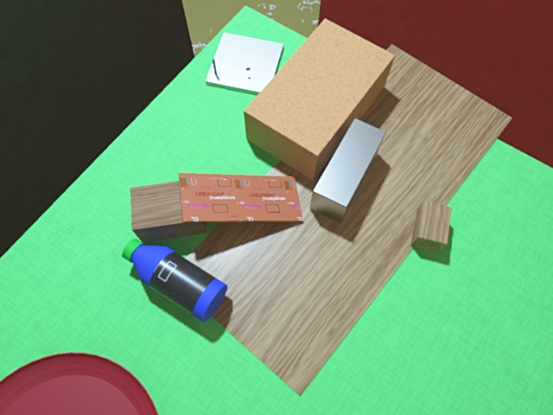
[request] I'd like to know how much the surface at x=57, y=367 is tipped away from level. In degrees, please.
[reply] 32
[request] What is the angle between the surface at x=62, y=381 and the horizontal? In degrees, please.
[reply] 0
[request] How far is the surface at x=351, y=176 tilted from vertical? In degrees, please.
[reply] 90
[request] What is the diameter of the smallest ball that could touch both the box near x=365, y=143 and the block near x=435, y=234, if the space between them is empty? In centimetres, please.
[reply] 8.8
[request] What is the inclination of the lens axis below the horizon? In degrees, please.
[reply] 67
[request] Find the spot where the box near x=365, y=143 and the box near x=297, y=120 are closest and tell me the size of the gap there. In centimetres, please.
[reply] 0.5
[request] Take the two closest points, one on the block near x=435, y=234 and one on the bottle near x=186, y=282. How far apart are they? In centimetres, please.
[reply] 26.1
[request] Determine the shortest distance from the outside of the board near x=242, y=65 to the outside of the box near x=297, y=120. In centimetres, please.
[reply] 1.9
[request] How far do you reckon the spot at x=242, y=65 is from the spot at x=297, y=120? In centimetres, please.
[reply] 19.1
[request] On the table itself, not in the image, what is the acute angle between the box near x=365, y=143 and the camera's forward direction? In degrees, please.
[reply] 28
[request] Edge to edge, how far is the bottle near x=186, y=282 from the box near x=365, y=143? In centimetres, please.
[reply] 16.5
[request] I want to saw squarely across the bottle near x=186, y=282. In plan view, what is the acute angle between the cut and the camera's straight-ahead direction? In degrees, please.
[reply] 32
